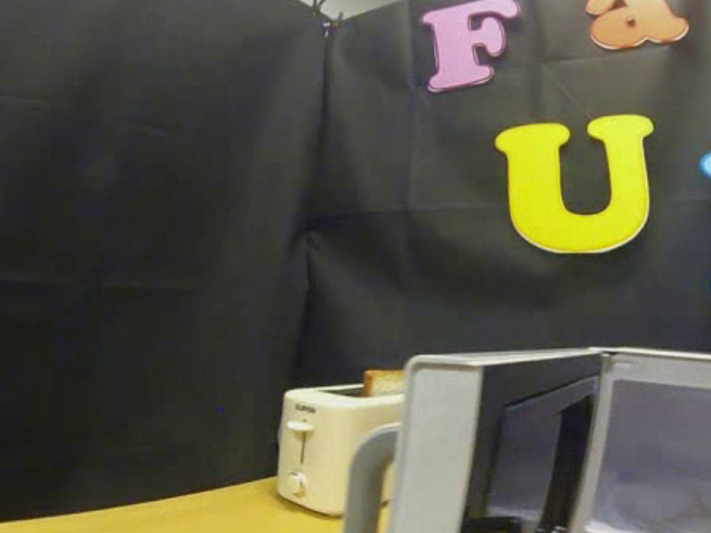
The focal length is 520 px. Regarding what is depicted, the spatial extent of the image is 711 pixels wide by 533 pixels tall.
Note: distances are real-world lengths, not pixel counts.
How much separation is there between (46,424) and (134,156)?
596mm

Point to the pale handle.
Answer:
(361,497)

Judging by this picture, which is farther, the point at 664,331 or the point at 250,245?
the point at 250,245

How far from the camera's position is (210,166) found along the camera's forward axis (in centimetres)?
106.0

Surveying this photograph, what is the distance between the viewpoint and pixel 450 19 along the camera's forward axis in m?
1.21

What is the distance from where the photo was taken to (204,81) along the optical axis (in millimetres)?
1071

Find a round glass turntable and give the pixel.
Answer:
(702, 516)

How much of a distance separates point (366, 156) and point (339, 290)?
381 millimetres

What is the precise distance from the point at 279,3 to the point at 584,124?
878 mm

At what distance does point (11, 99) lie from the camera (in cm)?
75.2

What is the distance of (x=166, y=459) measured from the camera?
0.90 metres

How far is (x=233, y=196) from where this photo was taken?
3.582 ft

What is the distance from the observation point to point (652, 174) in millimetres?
846

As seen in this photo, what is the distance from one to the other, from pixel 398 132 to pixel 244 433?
2.837 ft

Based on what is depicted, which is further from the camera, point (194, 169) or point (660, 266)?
point (194, 169)

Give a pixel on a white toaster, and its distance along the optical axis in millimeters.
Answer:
(325, 446), 572 millimeters

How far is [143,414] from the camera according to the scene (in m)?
0.89

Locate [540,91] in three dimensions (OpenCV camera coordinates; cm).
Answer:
(39.6, -44.8, 102.3)

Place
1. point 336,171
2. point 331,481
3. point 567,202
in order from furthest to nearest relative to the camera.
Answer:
point 336,171
point 567,202
point 331,481

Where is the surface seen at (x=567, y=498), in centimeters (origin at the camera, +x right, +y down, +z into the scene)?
(20.4, 23.2, 40.8)
